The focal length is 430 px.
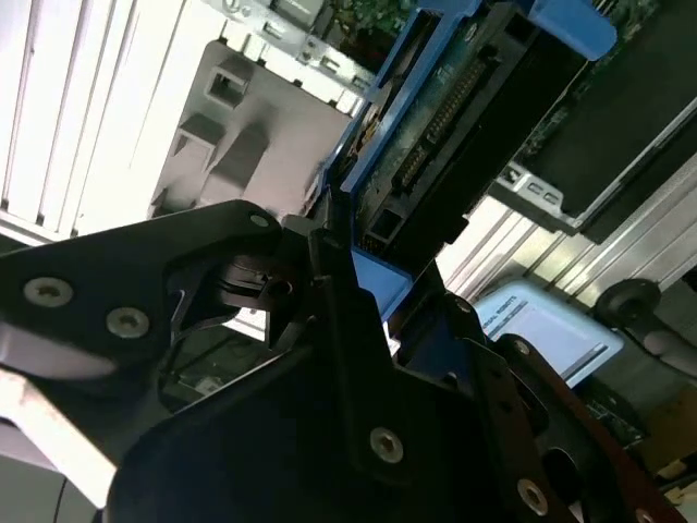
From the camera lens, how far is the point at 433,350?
4.49 inches

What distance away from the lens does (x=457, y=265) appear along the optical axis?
549 mm

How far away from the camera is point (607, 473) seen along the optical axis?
0.09m

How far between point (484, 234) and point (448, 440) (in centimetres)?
47.6

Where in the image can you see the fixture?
(229, 142)

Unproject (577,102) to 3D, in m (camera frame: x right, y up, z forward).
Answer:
(0.226, 0.153, 0.419)

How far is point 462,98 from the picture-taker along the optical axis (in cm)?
11.0

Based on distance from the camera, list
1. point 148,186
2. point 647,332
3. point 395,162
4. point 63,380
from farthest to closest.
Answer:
point 647,332
point 148,186
point 395,162
point 63,380

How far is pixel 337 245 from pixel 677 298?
184.4 centimetres

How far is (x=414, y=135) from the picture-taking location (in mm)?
123

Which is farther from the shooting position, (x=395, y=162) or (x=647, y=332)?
(x=647, y=332)

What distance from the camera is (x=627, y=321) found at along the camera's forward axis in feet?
1.86

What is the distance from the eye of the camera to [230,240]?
0.316 feet

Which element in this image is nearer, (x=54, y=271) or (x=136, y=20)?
(x=54, y=271)

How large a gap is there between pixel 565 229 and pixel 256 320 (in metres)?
0.41

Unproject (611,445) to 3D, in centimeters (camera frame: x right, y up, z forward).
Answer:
(5.7, -4.0, 9.3)

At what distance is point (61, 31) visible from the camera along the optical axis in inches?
16.00

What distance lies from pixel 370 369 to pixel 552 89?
79 millimetres
